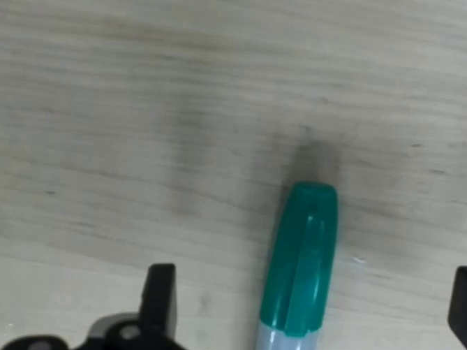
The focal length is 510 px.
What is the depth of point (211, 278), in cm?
18.6
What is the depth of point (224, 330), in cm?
19.4
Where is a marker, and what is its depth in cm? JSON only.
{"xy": [300, 270], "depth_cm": 16.5}
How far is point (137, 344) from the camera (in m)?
0.110
